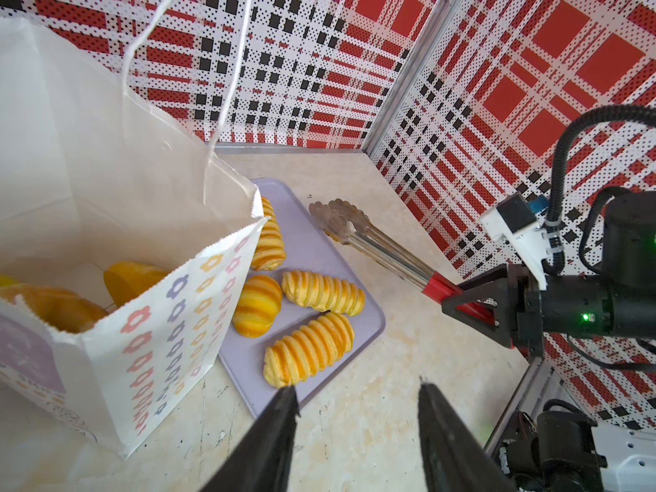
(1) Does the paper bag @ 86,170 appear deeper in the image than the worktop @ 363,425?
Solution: no
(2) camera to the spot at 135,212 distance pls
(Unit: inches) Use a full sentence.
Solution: From the viewpoint of this photo, the spot at 135,212 is 11.5 inches away.
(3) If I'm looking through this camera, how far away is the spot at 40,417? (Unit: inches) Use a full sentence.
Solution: Looking through the camera, the spot at 40,417 is about 11.8 inches away.
